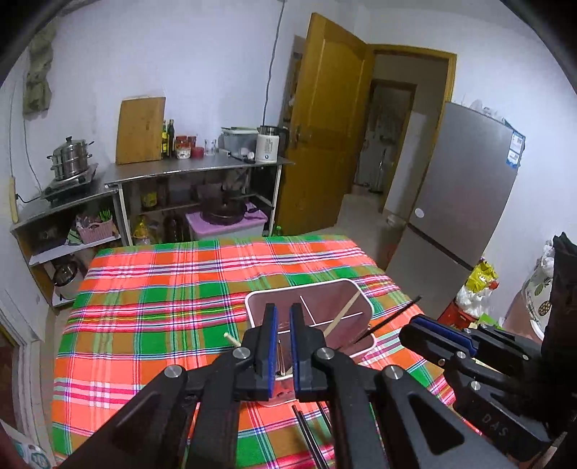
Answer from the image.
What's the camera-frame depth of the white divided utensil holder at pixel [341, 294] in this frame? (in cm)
30.0
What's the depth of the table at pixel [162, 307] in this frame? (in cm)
34.8
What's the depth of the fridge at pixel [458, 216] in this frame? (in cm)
88.4
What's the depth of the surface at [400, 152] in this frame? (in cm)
253.9
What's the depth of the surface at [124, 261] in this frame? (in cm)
43.8
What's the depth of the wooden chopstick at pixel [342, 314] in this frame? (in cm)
23.6
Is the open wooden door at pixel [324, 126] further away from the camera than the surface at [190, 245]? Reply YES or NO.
YES
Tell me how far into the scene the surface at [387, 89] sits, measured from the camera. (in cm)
255.1
